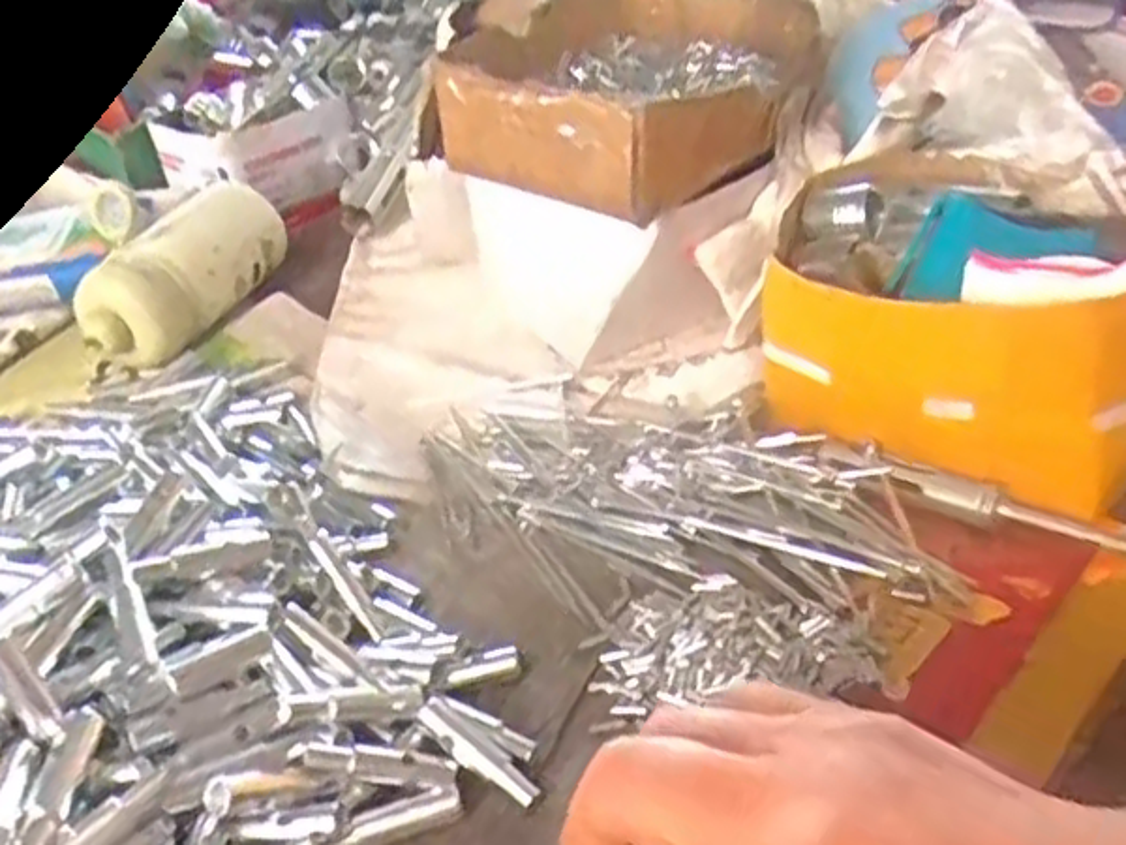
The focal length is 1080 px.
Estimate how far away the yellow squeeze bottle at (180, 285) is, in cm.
66.5
